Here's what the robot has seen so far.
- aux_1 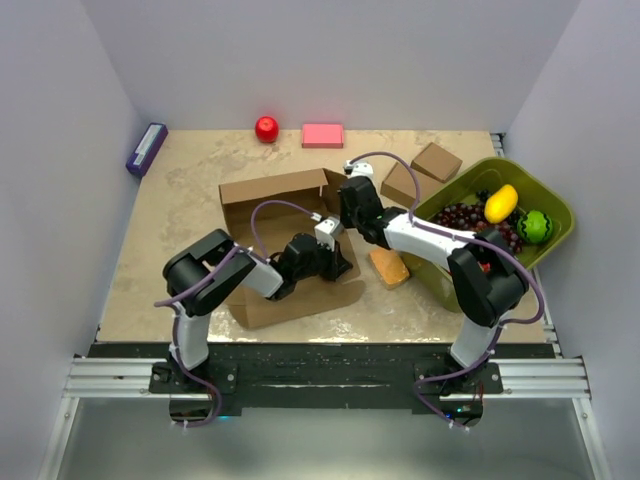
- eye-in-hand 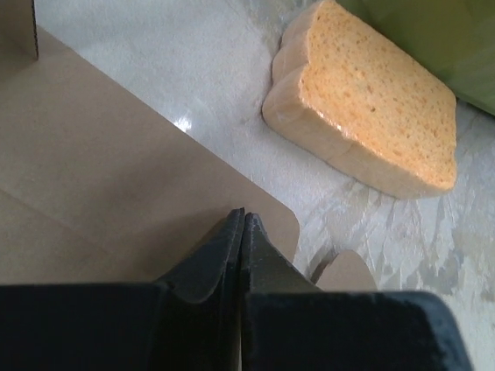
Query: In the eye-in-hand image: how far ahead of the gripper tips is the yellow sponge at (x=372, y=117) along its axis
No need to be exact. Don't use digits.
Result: five centimetres
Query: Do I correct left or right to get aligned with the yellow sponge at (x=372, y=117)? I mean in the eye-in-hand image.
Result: right
